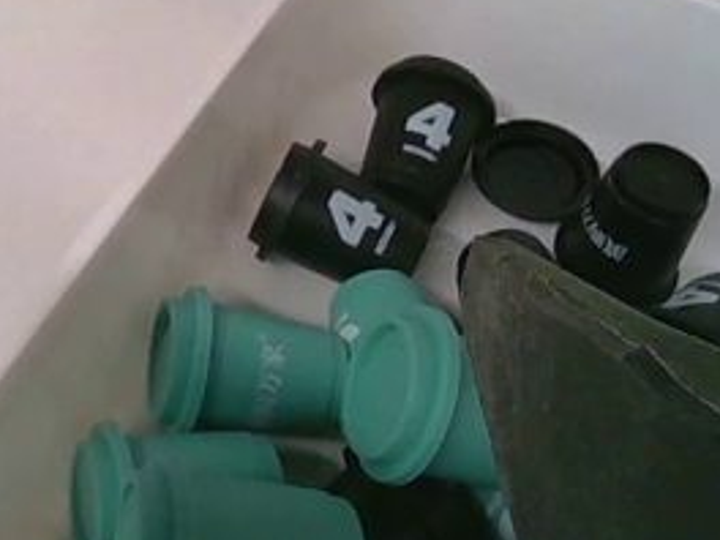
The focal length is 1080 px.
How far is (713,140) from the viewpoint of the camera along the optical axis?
12.41 inches

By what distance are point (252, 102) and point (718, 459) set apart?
0.21 metres

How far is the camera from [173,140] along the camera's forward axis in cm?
23.7

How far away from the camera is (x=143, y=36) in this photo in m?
0.35

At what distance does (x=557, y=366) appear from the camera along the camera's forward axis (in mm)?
120

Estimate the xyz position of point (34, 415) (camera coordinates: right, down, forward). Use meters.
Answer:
(-0.066, 0.030, 0.213)

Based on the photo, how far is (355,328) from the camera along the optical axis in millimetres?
261

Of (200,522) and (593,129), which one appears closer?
(200,522)

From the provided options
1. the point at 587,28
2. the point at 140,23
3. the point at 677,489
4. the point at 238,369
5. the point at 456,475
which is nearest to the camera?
the point at 677,489

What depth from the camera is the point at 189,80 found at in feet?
1.11

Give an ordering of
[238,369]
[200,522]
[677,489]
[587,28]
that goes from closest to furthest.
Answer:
[677,489] < [200,522] < [238,369] < [587,28]

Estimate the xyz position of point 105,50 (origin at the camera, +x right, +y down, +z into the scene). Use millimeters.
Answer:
(-83, -72, 340)

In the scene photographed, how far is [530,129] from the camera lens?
1.093ft

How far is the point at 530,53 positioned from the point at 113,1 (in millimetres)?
141

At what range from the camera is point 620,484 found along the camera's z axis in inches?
4.12

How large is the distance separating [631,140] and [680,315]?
2.82 inches

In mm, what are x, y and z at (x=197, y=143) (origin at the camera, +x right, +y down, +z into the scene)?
(-38, -30, 251)

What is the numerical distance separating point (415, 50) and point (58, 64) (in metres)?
0.11

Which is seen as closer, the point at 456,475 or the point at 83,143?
the point at 456,475

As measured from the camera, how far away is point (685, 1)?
297 millimetres

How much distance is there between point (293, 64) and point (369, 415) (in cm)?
11.2

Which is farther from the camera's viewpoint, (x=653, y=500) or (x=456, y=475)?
(x=456, y=475)
